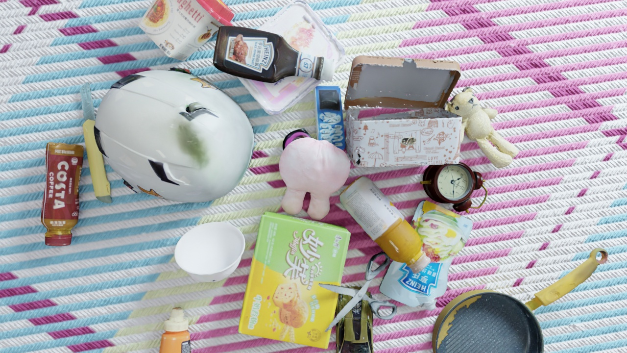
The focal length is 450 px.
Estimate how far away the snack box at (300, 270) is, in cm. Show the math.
Edges: (306, 219), (282, 341)
Physical span ≈ 21.7 cm
Span in pixels = √((306 - 282)² + (341 - 219)²) = 124 px
Depth = focal length × physical span / span in pixels = 450 × 21.7 / 124 = 78.8 cm
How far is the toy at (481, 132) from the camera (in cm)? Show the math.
Edges: (453, 97), (512, 160)
Physical span ≈ 15.6 cm
Span in pixels = √((512 - 453)² + (160 - 97)²) = 86 px
Depth = focal length × physical span / span in pixels = 450 × 15.6 / 86 = 81.6 cm
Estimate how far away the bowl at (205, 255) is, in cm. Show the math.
Edges: (174, 251), (244, 251)
Physical span ≈ 12.1 cm
Span in pixels = 244 - 174 = 70 px
Depth = focal length × physical span / span in pixels = 450 × 12.1 / 70 = 77.8 cm
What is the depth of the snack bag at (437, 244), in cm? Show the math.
Edges: (446, 209), (404, 304)
Physical span ≈ 18.9 cm
Span in pixels = √((446 - 404)² + (304 - 209)²) = 104 px
Depth = focal length × physical span / span in pixels = 450 × 18.9 / 104 = 81.8 cm
